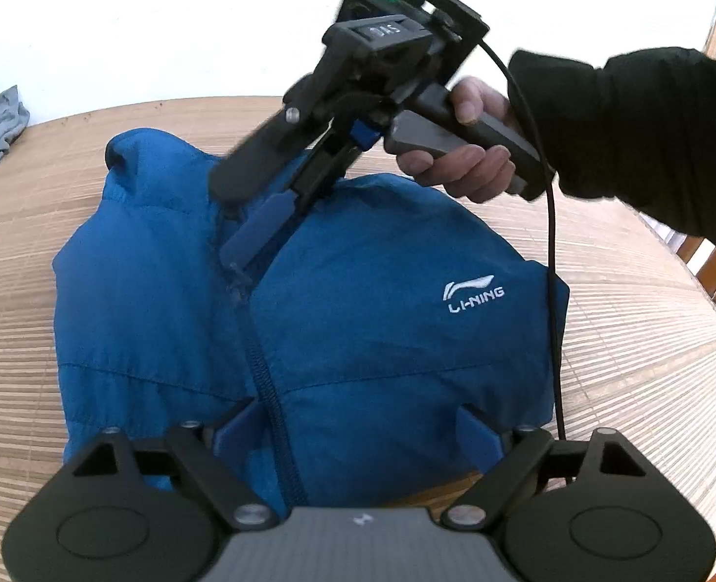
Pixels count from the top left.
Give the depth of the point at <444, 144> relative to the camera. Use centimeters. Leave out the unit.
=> 21
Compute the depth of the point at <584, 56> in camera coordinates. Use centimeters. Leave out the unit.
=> 56
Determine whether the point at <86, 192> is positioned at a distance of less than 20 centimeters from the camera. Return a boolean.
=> False
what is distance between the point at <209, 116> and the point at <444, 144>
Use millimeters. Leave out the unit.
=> 412
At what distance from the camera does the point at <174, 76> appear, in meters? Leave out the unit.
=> 0.45
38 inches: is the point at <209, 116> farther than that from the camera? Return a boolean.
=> False
